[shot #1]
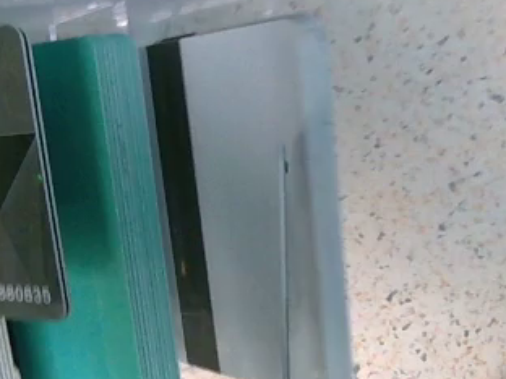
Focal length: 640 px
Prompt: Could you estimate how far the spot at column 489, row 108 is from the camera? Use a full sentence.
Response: The camera is 266 mm from the spot at column 489, row 108.

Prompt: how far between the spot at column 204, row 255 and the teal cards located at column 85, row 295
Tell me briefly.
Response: About 33 mm, straight-line.

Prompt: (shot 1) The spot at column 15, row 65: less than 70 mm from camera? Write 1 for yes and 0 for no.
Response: 0

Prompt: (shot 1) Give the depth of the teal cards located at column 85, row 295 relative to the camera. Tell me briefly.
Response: It's roughly 141 mm from the lens.

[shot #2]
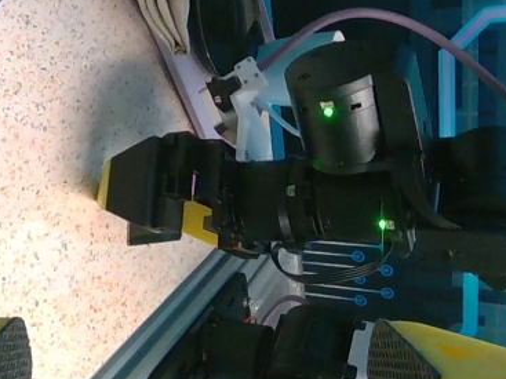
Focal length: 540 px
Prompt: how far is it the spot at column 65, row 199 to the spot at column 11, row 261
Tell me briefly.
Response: approx 58 mm

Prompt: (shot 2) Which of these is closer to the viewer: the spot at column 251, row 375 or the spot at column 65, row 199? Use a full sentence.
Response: The spot at column 65, row 199 is closer to the camera.

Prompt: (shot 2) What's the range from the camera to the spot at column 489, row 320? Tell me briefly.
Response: Roughly 773 mm.

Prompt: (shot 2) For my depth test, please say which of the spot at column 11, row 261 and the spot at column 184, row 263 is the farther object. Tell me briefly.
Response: The spot at column 184, row 263, it's more distant.

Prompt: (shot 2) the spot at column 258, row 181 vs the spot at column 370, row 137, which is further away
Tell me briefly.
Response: The spot at column 258, row 181 is deeper.

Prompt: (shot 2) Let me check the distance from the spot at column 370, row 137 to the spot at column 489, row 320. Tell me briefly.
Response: Around 573 mm.

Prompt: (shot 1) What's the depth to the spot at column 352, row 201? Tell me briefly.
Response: Roughly 238 mm.

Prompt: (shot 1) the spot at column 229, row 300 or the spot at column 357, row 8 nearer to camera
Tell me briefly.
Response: The spot at column 229, row 300, I think.

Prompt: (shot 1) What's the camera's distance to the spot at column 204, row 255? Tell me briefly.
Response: I'd say 161 mm.

